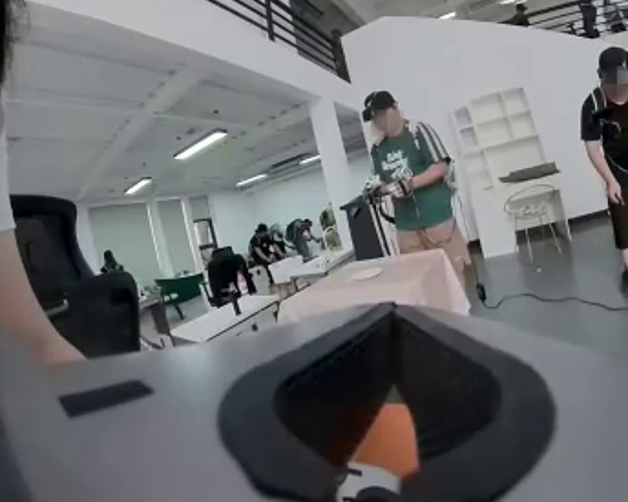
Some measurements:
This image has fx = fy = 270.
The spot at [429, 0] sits 4.7 meters from the camera.
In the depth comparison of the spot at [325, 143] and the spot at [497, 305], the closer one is the spot at [497, 305].
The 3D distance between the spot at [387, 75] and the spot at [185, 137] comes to 3.3 meters.
